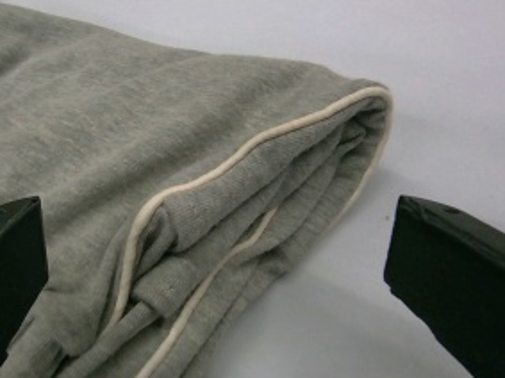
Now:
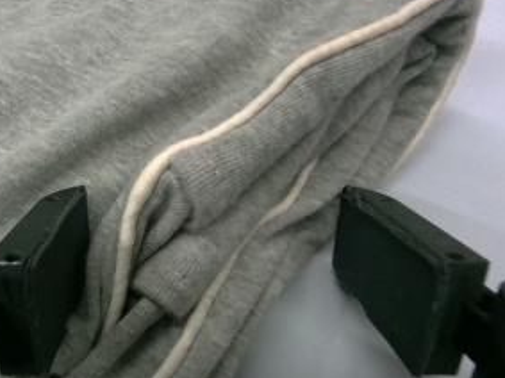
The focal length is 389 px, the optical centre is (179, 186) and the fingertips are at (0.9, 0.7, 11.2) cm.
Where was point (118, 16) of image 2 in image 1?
[132, 94]
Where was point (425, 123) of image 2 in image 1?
[361, 184]
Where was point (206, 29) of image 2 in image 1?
[196, 109]
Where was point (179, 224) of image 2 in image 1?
[167, 246]
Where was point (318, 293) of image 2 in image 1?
[279, 311]
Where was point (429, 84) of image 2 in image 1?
[362, 155]
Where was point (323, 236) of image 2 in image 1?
[281, 268]
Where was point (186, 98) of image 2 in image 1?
[180, 158]
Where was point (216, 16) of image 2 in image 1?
[205, 100]
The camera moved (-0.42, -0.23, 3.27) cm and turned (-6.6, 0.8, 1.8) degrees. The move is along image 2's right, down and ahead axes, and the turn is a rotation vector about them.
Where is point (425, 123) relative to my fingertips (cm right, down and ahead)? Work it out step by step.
Match in image 1: (361, 184)
Lens distortion: small
Corrected for the turn = (361, 184) rotated by (6.6, -0.8, -1.8) degrees = (355, 133)
Shift in x = 355 - 425 = -70 px
Pixels from centre = 355 - 179 = 176 px
Depth = (focal length × move right - pixels from centre × move ahead) / shift = (389 × (-0.42) - 176 × 3.27) / (-70) = (-163.38 - 575.52) / (-70) = -738.9 / (-70) = 10.6 cm
Right of the camera = (x - centre x) × depth / focal length = (425 - 179) × 10.6 / 389 = 6.7 cm
Down from the camera = (y - centre y) × depth / focal length = (123 - 186) × 10.6 / 389 = -1.7 cm
Offset = (right, down, depth) - fingertips = (6.7, -1.7, 10.6) - (0.9, 0.7, 11.2) = (5.8, -2.4, -0.6) cm
Would closing now pinch that exact spot? no
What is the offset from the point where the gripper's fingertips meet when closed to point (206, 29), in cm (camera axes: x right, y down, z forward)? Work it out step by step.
Match in image 1: (196, 109)
Lens distortion: small
Corrected for the turn = (196, 109) rotated by (6.6, -0.8, -1.8) degrees = (188, 61)
Shift in y = 61 - 29 = 32 px
Pixels from centre = 61 - 186 = -125 px
Depth = (focal length × move down - pixels from centre × move ahead) / shift = (389 × (-0.23) - (-125) × 3.27) / 32 = (-89.47 - (-408.75)) / 32 = 319.28 / 32 = 10.0 cm
Right of the camera = (x - centre x) × depth / focal length = (206 - 179) × 10.0 / 389 = 0.7 cm
Down from the camera = (y - centre y) × depth / focal length = (29 - 186) × 10.0 / 389 = -4.0 cm
Offset = (right, down, depth) - fingertips = (0.7, -4.0, 10.0) - (0.9, 0.7, 11.2) = (-0.2, -4.7, -1.2) cm
Would closing now pinch that exact spot? no
